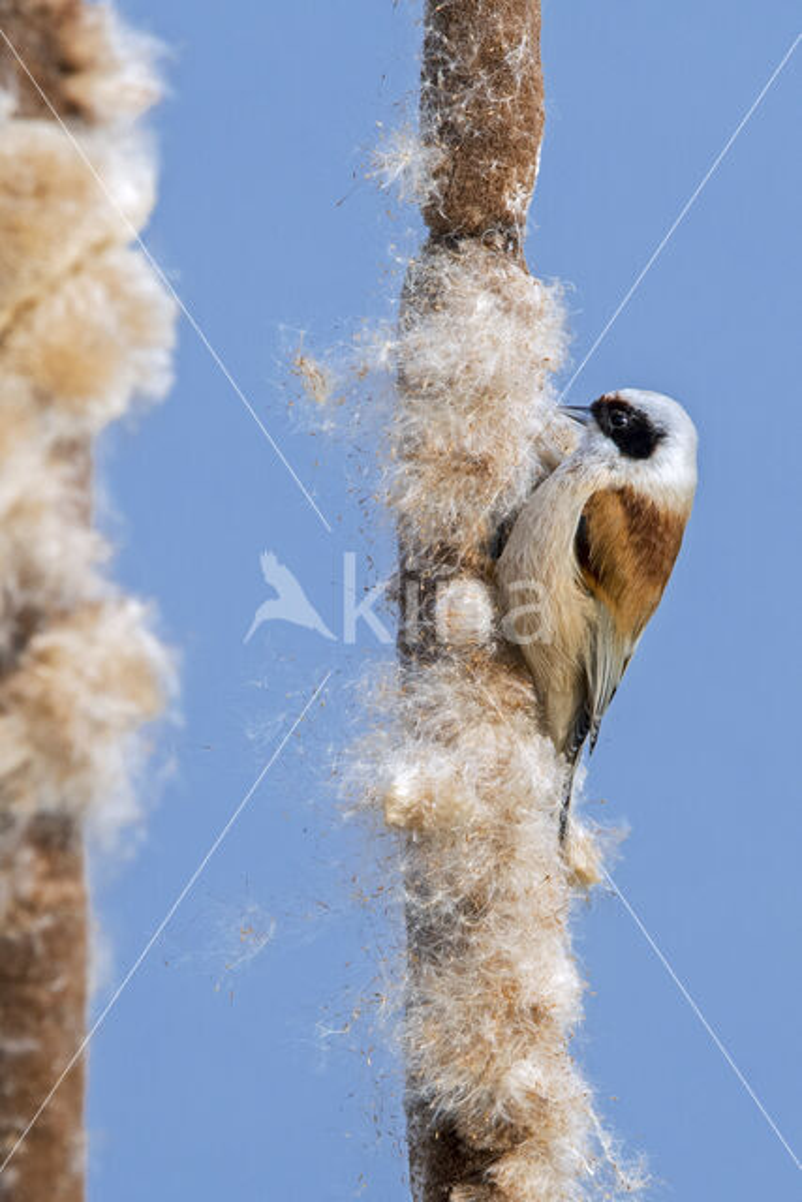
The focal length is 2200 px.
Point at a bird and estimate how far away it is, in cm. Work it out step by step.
Position in the image: (598, 558)
Edges: (560, 840), (643, 393)
Apparent span = √((643 − 560)² + (840 − 393)²) = 455 px
Real span ≈ 9.8 cm
Depth = focal length × real span / apparent span = 2200 × 9.8 / 455 = 47.4 cm
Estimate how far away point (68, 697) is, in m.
0.354
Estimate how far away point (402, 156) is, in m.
0.456
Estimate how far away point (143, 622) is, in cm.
36.0
